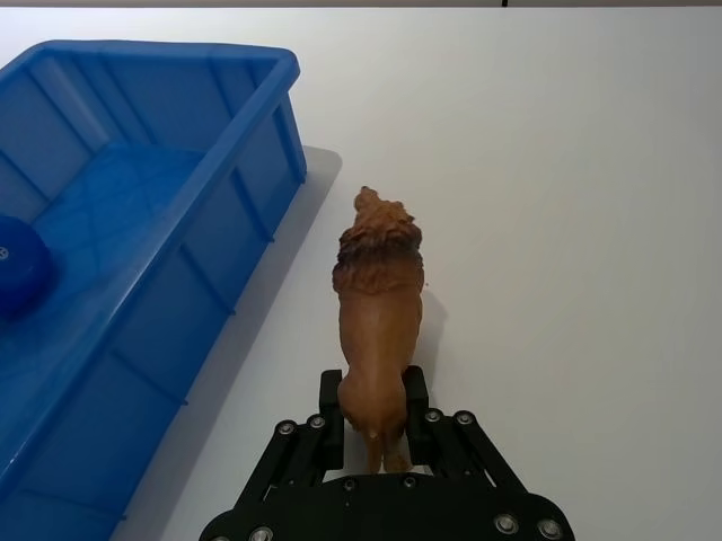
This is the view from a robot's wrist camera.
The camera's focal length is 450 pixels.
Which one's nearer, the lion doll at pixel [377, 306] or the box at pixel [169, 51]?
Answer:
the lion doll
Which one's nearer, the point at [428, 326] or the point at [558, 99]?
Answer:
the point at [428, 326]
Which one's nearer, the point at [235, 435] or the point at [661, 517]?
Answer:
the point at [661, 517]
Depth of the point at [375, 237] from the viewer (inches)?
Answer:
approximately 6.3 inches
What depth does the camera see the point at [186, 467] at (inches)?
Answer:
approximately 7.2 inches
